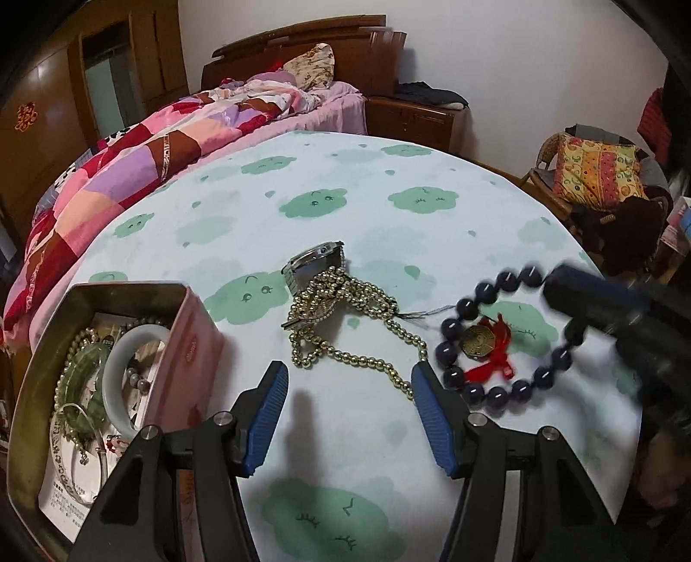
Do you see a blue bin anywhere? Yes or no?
no
Point to a round table, then give the depth in meters. Don't guess: give "unknown" if it isn't shown.
(389, 182), 0.260m
What's the distance from my viewpoint to point (201, 184)? Measure in meters.
0.280
Pick the nearer of the metal watch and point (375, 389). Don't guess: give "unknown" if it isn't shown.
point (375, 389)
